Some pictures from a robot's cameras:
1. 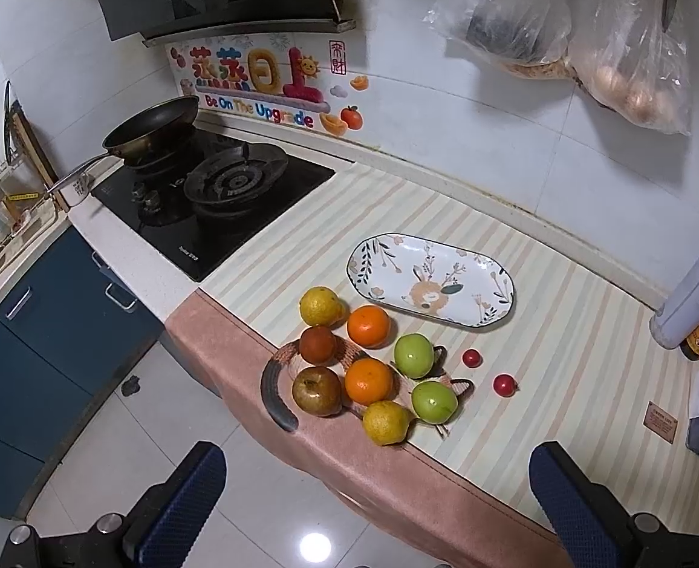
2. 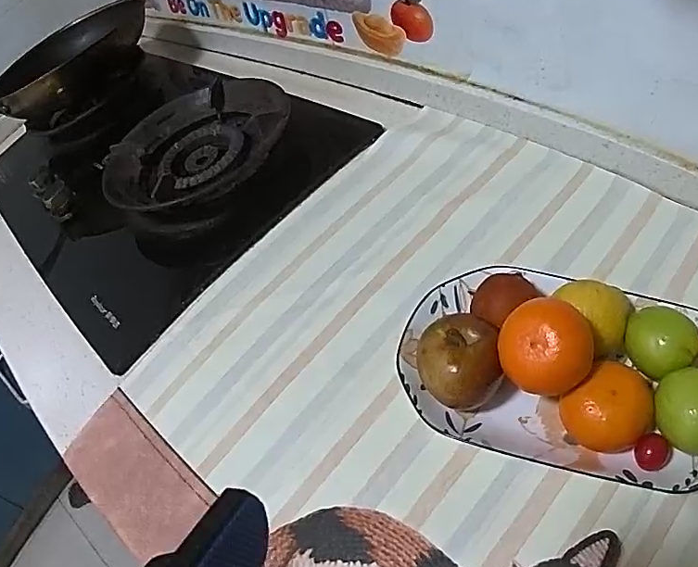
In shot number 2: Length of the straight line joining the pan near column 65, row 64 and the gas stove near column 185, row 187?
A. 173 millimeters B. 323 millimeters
B
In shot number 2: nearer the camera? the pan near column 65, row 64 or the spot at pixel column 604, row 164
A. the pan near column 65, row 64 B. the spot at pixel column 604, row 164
B
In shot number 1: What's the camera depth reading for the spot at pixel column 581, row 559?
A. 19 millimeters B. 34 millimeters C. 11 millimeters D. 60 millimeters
D
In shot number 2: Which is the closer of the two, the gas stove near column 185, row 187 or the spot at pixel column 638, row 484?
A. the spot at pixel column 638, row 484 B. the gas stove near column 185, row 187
A
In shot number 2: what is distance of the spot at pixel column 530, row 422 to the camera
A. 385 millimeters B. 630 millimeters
A
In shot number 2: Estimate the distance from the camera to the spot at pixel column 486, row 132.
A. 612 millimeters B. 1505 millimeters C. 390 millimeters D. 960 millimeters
A
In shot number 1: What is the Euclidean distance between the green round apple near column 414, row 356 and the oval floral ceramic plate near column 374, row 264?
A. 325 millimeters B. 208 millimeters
B
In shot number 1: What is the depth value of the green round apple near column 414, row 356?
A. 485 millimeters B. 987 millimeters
A
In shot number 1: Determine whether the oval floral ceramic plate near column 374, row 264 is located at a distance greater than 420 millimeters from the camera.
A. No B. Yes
B
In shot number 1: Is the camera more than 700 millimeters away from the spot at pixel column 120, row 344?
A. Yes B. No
A
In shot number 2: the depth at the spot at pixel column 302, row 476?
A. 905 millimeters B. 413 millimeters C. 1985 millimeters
B
